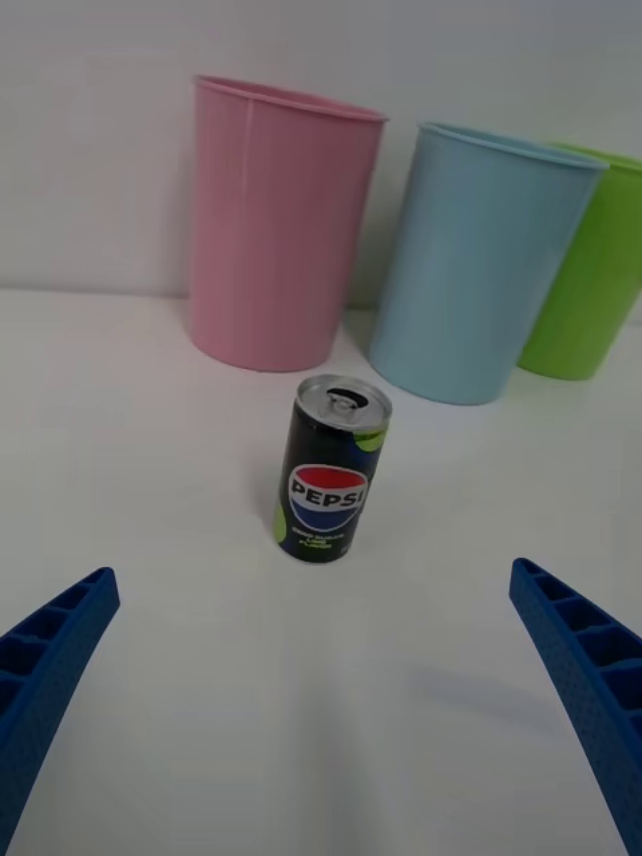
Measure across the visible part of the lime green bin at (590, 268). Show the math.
Real size: about 26.3 cm
Edge pixels: (570, 379), (610, 154)
Size in pixels = sqrt((610 - 570)^2 + (379 - 154)^2) = 229 px
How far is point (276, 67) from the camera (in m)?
0.498
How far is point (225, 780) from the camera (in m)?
0.210
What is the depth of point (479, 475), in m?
0.425
